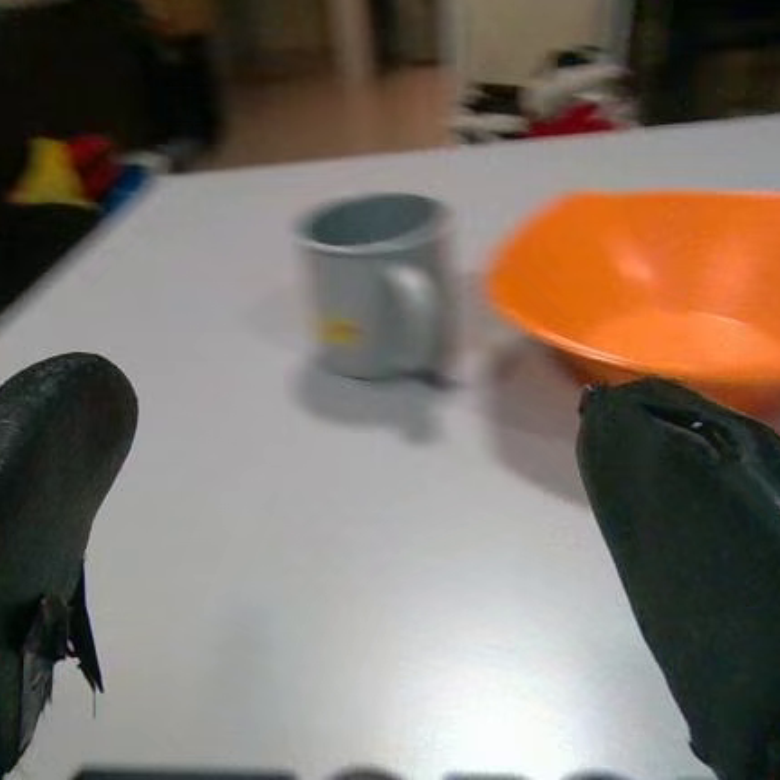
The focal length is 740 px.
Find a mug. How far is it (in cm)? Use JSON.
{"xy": [378, 286], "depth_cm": 36.0}
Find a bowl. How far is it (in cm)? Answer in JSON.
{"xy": [692, 286], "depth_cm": 39.4}
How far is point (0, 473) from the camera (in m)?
0.067
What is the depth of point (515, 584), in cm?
27.0
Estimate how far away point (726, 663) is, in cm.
7.1
